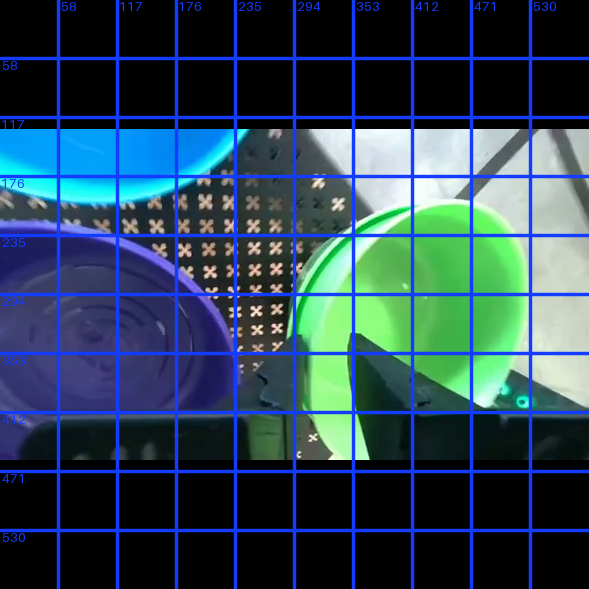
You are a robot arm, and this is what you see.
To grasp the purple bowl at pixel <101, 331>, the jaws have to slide left.
